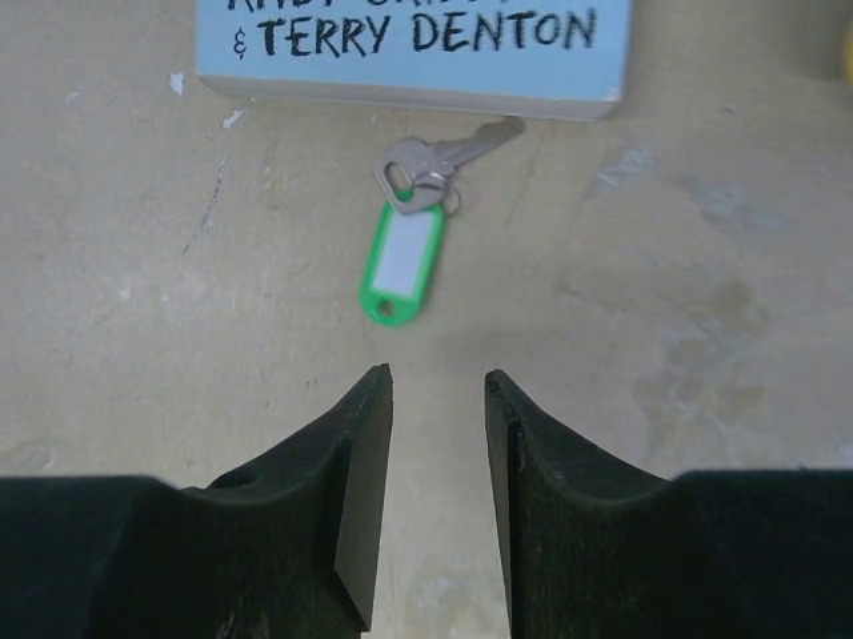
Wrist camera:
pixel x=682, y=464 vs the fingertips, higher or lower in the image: lower
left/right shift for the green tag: left: 0.012 m
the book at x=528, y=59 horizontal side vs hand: right
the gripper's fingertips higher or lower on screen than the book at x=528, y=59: lower
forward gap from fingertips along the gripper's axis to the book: 0.078 m
